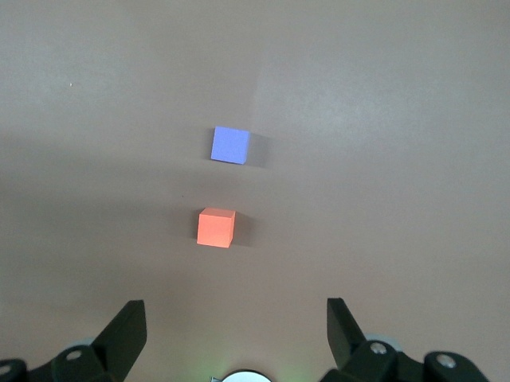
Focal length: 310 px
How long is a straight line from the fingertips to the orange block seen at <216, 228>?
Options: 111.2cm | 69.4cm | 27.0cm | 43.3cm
43.3cm
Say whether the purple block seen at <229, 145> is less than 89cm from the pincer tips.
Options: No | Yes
Yes
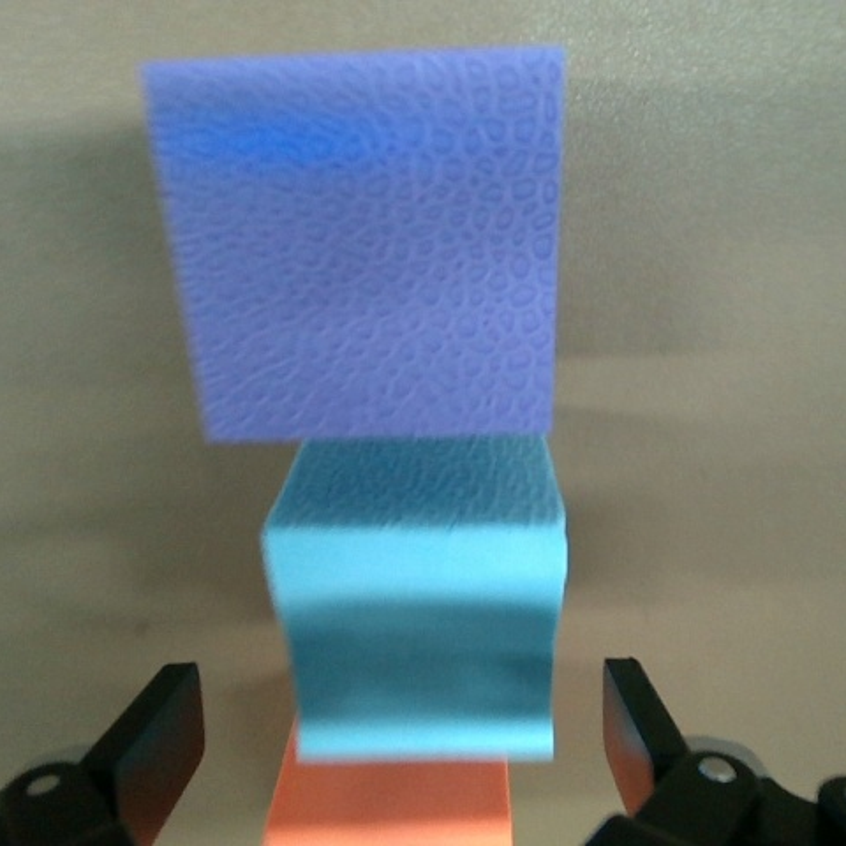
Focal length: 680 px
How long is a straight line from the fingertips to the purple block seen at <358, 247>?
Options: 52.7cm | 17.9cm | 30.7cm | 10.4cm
10.4cm
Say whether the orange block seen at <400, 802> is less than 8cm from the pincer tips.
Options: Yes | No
Yes
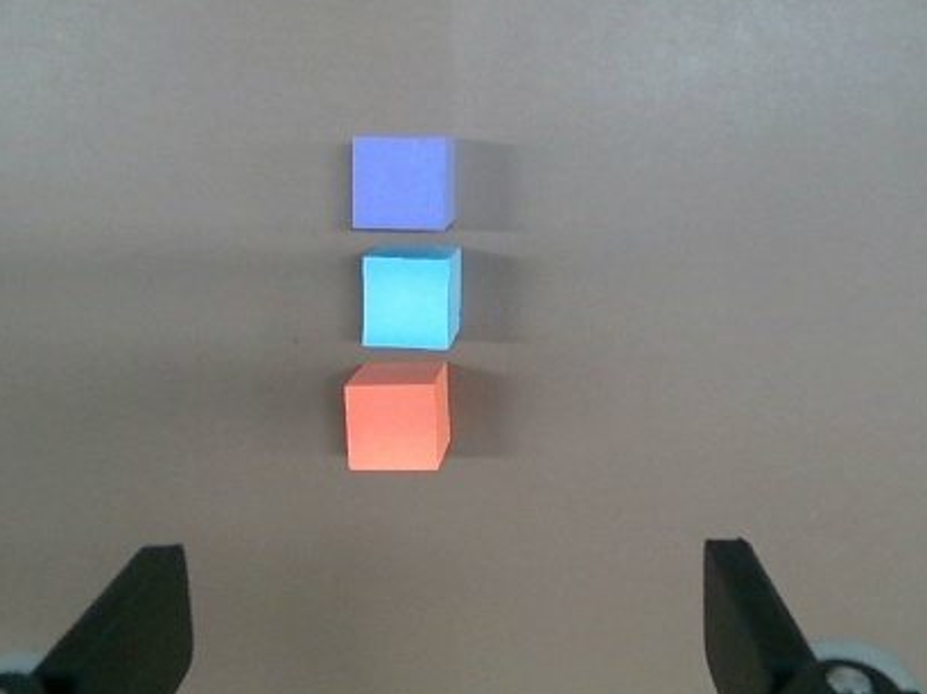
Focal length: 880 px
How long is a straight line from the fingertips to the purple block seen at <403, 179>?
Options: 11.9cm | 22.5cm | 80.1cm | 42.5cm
42.5cm
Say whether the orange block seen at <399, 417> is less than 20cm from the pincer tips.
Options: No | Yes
No
